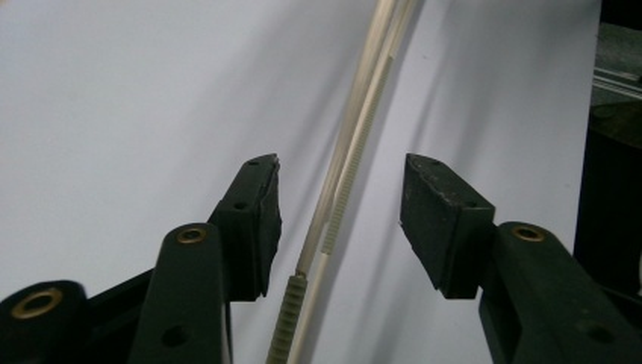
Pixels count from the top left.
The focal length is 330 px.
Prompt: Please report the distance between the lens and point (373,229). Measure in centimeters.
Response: 19.6 cm or so.

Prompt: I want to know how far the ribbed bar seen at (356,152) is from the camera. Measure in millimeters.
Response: That's 220 mm.

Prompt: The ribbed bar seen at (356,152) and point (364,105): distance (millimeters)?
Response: Somewhere around 40 mm.

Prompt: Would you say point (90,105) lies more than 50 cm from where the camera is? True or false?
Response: false

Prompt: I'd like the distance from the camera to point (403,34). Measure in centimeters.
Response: Approximately 26.8 cm.

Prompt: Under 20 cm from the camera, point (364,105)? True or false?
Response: false

